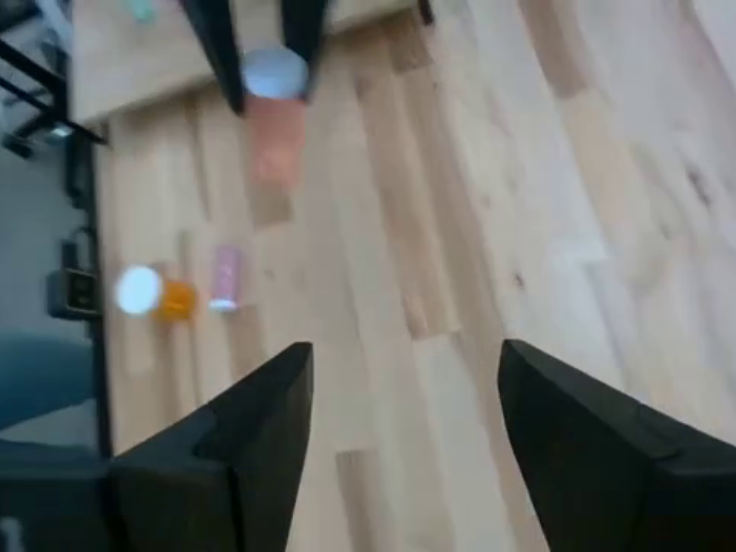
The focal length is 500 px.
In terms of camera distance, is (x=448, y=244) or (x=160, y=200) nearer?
(x=448, y=244)

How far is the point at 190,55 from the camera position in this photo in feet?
1.696

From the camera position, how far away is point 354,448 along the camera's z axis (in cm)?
42.7

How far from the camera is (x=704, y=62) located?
1.372 ft

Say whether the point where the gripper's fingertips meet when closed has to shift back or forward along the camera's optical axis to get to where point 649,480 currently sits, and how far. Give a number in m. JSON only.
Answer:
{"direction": "back", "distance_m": 0.052}

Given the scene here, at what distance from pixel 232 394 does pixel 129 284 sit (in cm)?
42.0

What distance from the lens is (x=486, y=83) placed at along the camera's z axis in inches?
18.43

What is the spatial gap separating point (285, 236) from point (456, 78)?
224 mm

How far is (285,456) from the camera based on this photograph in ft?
0.274

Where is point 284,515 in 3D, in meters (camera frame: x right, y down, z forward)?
(-0.014, 0.041, 0.085)

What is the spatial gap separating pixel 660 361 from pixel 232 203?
415 mm

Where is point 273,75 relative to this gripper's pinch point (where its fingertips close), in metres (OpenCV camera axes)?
(-0.045, -0.096, 0.080)

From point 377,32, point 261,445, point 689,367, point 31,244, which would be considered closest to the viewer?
point 261,445

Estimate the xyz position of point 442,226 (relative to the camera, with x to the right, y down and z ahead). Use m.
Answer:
(0.067, -0.045, 0.450)

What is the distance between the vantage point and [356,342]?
17.64 inches

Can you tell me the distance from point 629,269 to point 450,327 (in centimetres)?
15.1

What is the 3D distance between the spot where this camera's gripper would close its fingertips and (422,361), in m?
0.326

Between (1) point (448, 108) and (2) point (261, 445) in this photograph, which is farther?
(1) point (448, 108)

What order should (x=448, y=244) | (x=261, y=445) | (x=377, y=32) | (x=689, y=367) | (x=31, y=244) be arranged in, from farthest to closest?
1. (x=31, y=244)
2. (x=377, y=32)
3. (x=448, y=244)
4. (x=689, y=367)
5. (x=261, y=445)

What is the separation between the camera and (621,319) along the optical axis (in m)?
0.393

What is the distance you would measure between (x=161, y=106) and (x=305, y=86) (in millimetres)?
454

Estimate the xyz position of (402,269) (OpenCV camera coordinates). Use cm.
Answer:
(3.1, -0.6, 45.1)

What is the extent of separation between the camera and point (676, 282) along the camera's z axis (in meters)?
0.388

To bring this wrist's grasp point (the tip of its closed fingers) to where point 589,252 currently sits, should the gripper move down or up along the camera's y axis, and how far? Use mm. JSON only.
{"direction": "up", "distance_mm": 39}

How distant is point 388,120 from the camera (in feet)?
1.602

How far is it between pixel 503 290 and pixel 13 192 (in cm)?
198.7
